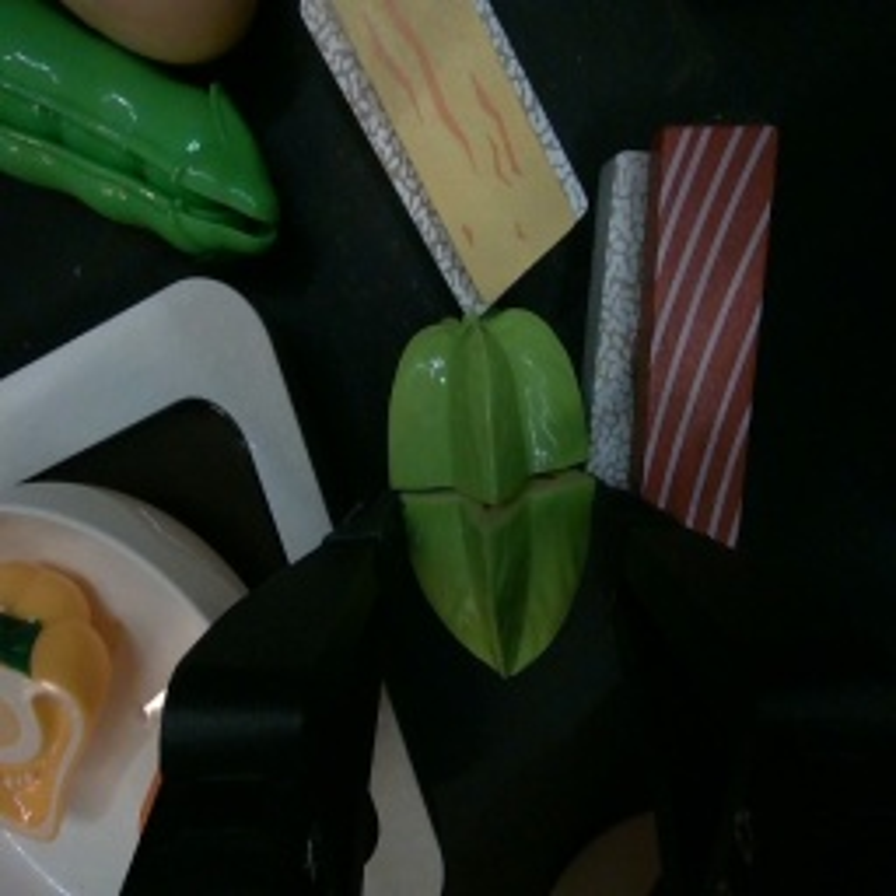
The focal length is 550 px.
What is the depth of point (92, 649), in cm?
13.0
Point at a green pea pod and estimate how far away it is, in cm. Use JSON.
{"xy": [124, 148], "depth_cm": 13.4}
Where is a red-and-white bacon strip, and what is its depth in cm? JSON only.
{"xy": [698, 316], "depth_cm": 12.9}
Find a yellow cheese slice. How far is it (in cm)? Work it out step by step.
Pixel: (439, 134)
Edge pixels: (383, 160), (527, 81)
Apparent size = sqrt((527 - 383)^2 + (160 - 81)^2) = 164 px
Actual size: about 3.5 cm
Distance from the camera = focal length * actual size / apparent size = 550 * 3.5 / 164 = 11.7 cm
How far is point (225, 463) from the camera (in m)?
0.140
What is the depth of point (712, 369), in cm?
13.1
